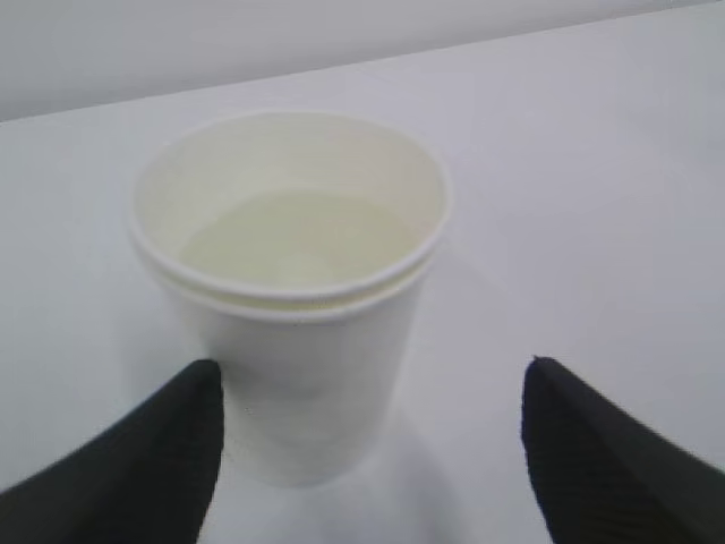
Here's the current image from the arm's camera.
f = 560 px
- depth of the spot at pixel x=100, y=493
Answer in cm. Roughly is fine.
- That's 7 centimeters.
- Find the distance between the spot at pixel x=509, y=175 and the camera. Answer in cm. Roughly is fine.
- Somewhere near 29 centimeters.
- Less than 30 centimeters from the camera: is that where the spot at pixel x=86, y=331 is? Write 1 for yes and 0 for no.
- 1
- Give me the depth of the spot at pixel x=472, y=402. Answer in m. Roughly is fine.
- Roughly 0.18 meters from the viewpoint.
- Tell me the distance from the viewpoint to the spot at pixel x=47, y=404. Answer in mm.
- It's 171 millimeters away.
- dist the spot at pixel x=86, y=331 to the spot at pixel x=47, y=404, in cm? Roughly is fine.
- Just about 3 centimeters.
